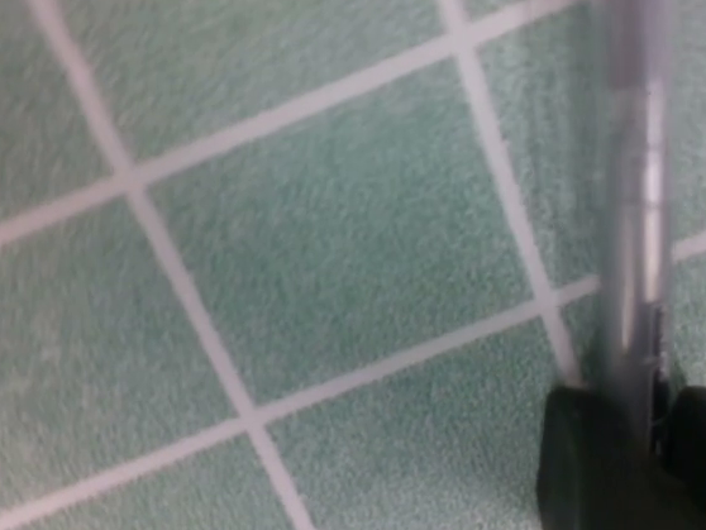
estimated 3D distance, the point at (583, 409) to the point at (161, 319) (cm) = 6
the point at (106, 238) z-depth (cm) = 10
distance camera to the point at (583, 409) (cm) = 10
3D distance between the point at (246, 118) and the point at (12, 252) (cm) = 4
